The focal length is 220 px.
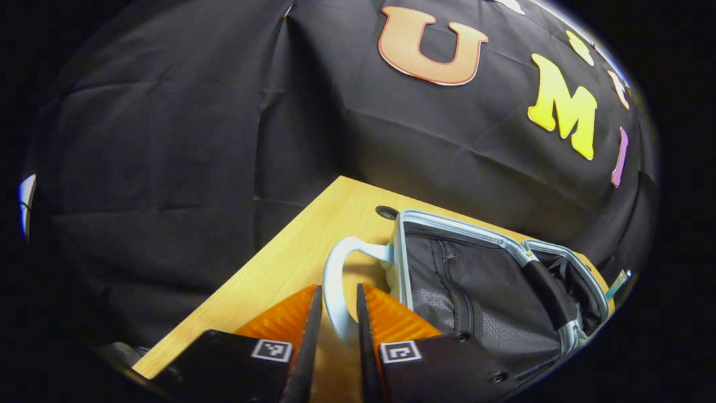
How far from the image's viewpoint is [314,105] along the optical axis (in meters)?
0.48

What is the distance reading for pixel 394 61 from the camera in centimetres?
42.1

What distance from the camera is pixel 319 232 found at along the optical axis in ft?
0.87

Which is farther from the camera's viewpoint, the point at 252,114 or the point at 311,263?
the point at 252,114

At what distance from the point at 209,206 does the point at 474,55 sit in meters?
0.82

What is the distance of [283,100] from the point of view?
46.4 centimetres

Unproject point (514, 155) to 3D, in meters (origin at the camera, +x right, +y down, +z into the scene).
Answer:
(0.417, -0.133, 0.448)

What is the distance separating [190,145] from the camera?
13.76 inches

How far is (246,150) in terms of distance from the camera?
0.45m

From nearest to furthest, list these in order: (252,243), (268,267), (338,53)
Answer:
(268,267) < (338,53) < (252,243)

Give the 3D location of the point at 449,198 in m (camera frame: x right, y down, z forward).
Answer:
(0.242, -0.009, 0.533)

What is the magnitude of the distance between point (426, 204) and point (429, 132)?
206mm

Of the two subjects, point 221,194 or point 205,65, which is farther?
point 221,194

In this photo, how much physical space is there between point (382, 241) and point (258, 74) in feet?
1.63

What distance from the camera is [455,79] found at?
414mm

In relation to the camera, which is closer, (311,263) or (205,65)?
(311,263)

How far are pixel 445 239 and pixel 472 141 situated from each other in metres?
0.34

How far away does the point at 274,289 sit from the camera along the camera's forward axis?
0.510 feet

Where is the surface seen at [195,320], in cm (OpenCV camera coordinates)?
(-10.9, 9.4, 9.2)

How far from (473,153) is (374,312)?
0.51 metres

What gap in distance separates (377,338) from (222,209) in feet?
1.72

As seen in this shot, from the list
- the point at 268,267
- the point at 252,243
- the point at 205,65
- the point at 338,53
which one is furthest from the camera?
the point at 252,243

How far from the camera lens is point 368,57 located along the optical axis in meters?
0.42
